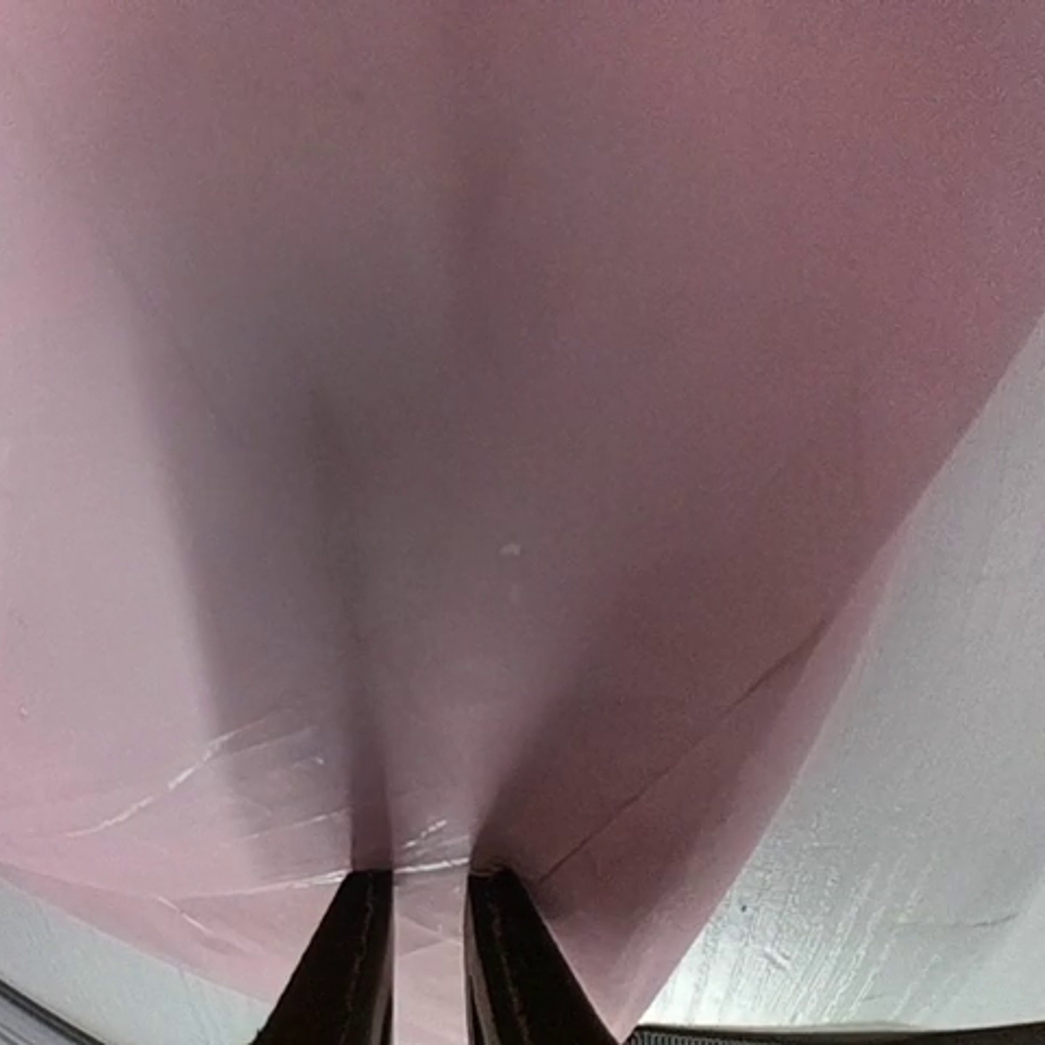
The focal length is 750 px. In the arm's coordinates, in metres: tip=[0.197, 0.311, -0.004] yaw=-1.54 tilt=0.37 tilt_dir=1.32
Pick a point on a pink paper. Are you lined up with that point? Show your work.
Pink paper: at (327, 436)
Going straight down, the gripper lands at: (444, 894)
Gap right in the image: about -0.012 m
Gap up in the image: about 0.063 m
Image right, in the arm's axes = (cos(yaw), sin(yaw)) = (cos(-1.54), sin(-1.54)) = (0.031, -1.000)
Image up, in the arm's axes = (-sin(yaw), cos(yaw)) = (1.000, 0.031)
Move = gap right * image right + gap up * image up = -0.012 * (0.031, -1.000) + 0.063 * (1.000, 0.031) = (0.063, 0.014) m
New position = tip + move = (0.197, 0.311) + (0.063, 0.014) = (0.260, 0.325) m
Distance to move = sqrt(0.063^2 + 0.014^2) = 0.065 m
Lined up (within 0.02 m)? 0.065 >= 0.02, so no
